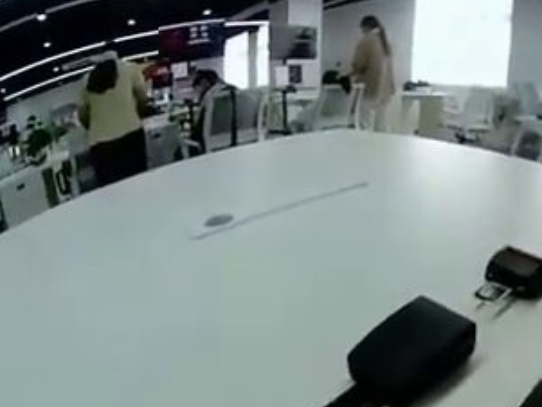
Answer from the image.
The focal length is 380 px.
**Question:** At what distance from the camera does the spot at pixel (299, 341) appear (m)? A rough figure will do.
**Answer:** about 0.25 m

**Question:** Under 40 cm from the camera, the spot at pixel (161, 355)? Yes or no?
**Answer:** yes

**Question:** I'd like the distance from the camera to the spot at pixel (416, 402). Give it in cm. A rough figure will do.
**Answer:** about 18 cm

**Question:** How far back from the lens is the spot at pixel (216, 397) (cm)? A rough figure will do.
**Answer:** about 22 cm

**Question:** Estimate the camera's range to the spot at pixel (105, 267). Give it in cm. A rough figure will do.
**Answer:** about 44 cm

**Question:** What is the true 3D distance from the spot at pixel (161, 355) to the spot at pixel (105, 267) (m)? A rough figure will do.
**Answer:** about 0.21 m

